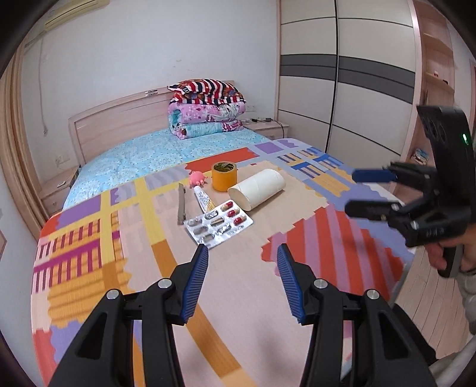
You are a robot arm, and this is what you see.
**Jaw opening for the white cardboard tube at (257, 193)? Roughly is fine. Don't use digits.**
five centimetres

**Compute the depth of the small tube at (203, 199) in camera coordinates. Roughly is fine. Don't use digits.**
thirty-one centimetres

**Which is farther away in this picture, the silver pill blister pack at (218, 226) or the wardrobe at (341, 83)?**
the wardrobe

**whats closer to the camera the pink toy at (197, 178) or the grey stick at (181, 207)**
the grey stick

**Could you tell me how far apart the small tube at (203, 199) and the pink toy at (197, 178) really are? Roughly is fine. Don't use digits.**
six centimetres

